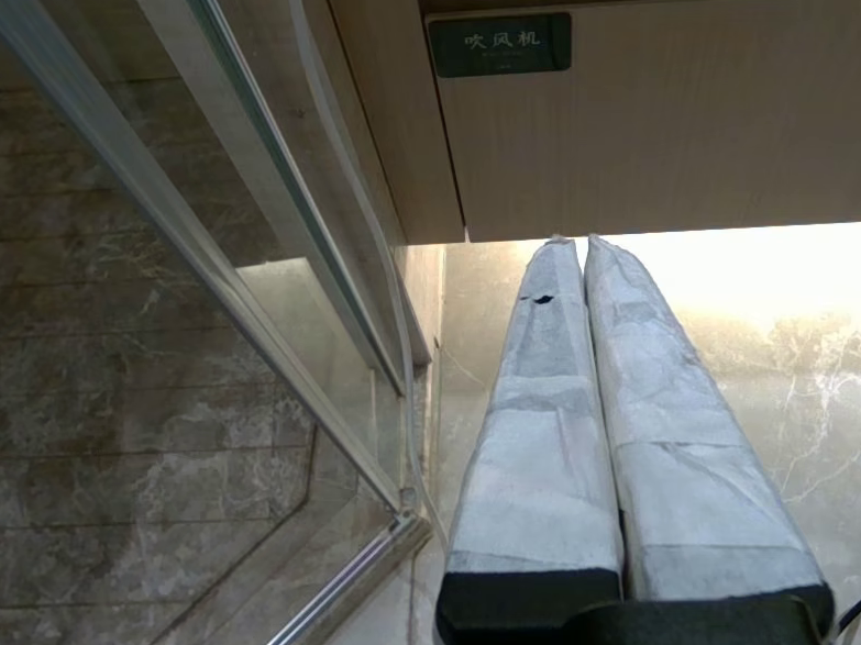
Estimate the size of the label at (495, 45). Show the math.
Real size ≈ 9.7 cm
Edge pixels: (431, 50), (569, 41)
Apparent size = √((569 - 431)² + (50 - 41)²) = 138 px
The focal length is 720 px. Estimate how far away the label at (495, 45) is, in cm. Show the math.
Distance = focal length · real size / apparent size = 720 · 9.7 / 138 = 50.6 cm
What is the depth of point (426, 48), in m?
0.503
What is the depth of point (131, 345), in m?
0.844
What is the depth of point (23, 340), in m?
0.853
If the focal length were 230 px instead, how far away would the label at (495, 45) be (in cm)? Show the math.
Distance = focal length · real size / apparent size = 230 · 9.7 / 138 = 16.2 cm
